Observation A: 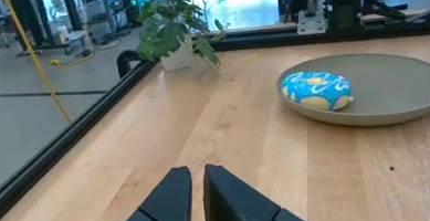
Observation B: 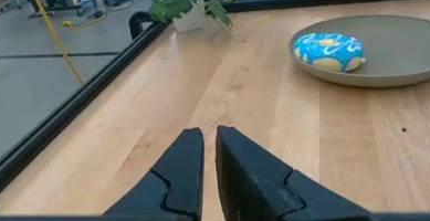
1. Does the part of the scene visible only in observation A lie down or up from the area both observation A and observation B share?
Up.
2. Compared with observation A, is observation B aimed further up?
No.
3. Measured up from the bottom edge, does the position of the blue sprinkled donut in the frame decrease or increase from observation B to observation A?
Decrease.
